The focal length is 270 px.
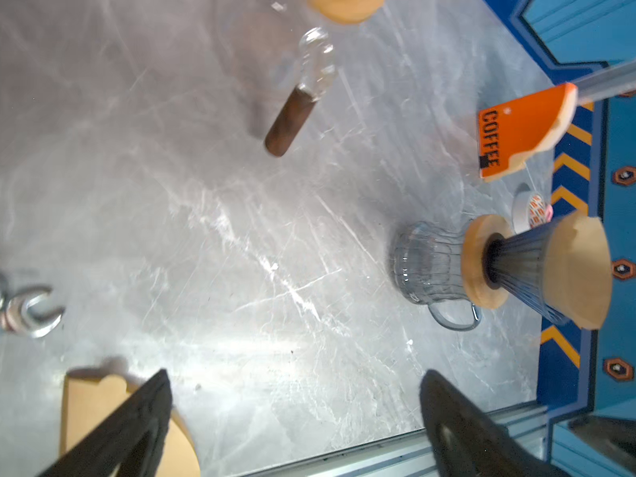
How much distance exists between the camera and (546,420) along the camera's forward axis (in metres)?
0.689

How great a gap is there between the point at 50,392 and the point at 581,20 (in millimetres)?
967

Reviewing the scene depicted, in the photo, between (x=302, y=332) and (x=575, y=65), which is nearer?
(x=302, y=332)

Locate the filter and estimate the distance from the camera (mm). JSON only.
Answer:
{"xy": [94, 408], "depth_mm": 193}

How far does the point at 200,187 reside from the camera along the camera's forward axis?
0.239 meters

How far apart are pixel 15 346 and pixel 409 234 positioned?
0.396m

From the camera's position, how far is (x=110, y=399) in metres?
0.196

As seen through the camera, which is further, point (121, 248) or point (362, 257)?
point (362, 257)

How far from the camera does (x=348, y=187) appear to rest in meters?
0.338

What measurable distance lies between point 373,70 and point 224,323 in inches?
13.60

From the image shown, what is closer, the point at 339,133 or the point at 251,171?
the point at 251,171

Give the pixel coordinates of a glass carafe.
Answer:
(429, 264)

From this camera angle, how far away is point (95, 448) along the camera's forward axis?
58mm

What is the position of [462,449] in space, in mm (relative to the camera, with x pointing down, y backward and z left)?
(56, -81, -41)

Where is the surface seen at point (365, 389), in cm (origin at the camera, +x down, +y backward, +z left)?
(18.5, -36.1, -6.0)

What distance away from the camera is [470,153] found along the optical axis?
49.2 cm

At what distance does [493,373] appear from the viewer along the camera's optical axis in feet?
1.803

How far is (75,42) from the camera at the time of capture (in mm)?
186

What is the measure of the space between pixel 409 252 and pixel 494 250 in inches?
3.50
